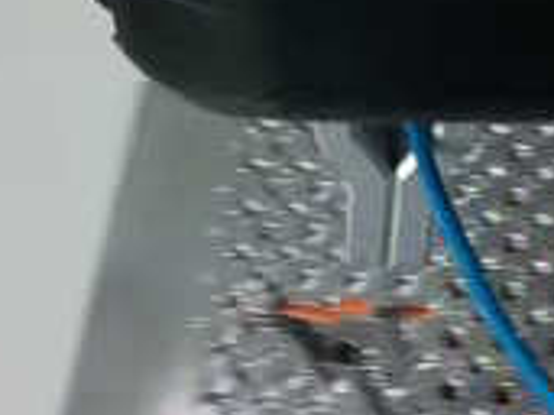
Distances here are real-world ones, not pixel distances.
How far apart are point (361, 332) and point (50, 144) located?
0.169 m

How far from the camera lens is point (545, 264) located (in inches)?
14.91

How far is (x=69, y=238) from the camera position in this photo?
1.400 ft

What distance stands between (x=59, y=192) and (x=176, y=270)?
69 millimetres

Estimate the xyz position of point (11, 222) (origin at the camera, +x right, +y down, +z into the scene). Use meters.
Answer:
(-0.116, 0.006, 0.436)

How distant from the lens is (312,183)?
16.28 inches

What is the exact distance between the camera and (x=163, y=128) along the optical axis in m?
0.440

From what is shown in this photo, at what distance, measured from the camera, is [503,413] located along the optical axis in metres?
0.359

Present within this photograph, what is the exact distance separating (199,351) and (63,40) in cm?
17.3

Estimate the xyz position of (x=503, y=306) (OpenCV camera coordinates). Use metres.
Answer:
(0.086, 0.038, 0.374)

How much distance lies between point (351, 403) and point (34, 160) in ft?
0.601

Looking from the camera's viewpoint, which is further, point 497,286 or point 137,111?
point 137,111

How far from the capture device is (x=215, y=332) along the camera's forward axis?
1.298ft

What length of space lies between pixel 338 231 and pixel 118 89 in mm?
128

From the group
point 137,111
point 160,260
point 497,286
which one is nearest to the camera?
point 497,286

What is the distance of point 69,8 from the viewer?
0.479m

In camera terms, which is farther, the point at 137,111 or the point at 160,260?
the point at 137,111

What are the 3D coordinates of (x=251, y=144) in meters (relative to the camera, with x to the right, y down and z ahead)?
(-0.011, -0.028, 0.428)

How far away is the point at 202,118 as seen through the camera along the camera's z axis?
1.439ft

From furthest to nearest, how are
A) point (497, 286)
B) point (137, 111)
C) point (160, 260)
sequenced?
point (137, 111) > point (160, 260) > point (497, 286)

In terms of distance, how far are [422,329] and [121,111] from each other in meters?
0.171

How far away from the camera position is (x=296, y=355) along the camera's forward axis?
0.385m
